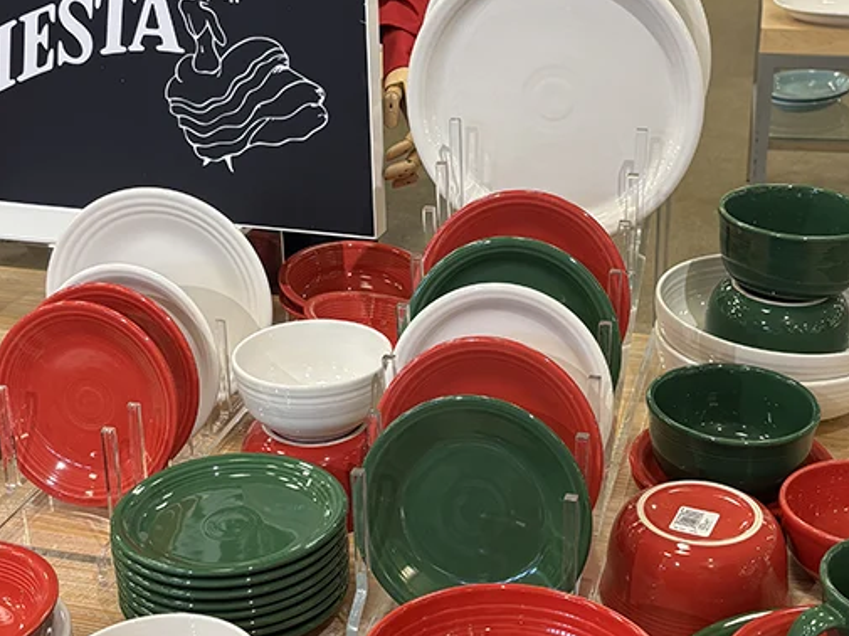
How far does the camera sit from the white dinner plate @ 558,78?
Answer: 2.01 metres
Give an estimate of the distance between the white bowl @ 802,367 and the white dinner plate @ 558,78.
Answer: 0.40 metres
